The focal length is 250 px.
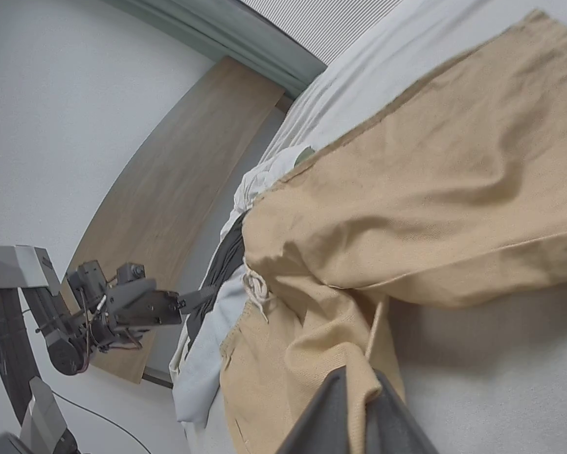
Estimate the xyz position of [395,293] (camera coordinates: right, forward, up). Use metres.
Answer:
(0.049, 0.105, -0.030)

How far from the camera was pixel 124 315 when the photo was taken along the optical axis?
0.903ft

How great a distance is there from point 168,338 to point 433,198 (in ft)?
3.441

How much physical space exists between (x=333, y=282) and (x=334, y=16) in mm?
1314

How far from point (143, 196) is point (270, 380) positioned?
3.148 ft

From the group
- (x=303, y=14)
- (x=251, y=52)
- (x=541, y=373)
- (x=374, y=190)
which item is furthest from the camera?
(x=251, y=52)

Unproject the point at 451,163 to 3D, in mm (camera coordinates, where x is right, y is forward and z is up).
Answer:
(104, 135, 42)

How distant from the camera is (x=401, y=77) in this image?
0.297 meters

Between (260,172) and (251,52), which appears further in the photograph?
(251,52)

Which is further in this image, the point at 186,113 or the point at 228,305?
the point at 186,113

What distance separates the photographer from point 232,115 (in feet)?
3.944

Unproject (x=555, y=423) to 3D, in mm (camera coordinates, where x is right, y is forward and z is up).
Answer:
(92, 40, -73)

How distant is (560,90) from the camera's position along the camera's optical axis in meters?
0.081

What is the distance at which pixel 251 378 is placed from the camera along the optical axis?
26.4 cm

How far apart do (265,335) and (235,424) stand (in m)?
0.109

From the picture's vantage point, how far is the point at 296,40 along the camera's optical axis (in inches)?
45.79

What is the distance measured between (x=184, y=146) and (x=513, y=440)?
123.4cm

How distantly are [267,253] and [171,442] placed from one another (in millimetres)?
1183

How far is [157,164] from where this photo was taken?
1.027 m

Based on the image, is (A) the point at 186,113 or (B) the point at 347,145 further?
(A) the point at 186,113

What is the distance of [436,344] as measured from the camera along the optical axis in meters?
0.107

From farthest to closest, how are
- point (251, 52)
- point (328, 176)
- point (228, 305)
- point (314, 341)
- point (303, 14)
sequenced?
point (251, 52)
point (303, 14)
point (228, 305)
point (328, 176)
point (314, 341)

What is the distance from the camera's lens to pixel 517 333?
7.1 centimetres
